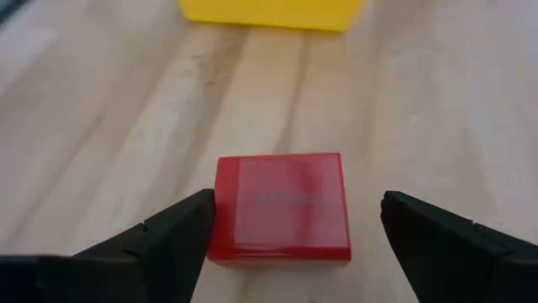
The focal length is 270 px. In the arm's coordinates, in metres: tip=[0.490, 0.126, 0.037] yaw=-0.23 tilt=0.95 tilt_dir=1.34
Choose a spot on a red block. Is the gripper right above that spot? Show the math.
Red block: pixel (282, 206)
Spot straight below the gripper: (296, 199)
Gap right in the picture ~ -0.006 m
Gap up in the picture ~ -0.005 m
Picture right, in the arm's axes = (cos(yaw), sin(yaw)) = (cos(-0.23), sin(-0.23)) = (0.974, -0.228)
Picture up, in the arm's axes = (-sin(yaw), cos(yaw)) = (0.228, 0.974)
Move = gap right * picture right + gap up * picture up = -0.006 * (0.974, -0.228) + (-0.005) * (0.228, 0.974) = (-0.007, -0.004) m
New position = tip + move = (0.490, 0.126) + (-0.007, -0.004) = (0.483, 0.122) m
Distance to move = sqrt((-0.007)**2 + (-0.004)**2) = 0.008 m
Lined up (within 0.02 m)? 0.008 < 0.02, so yes
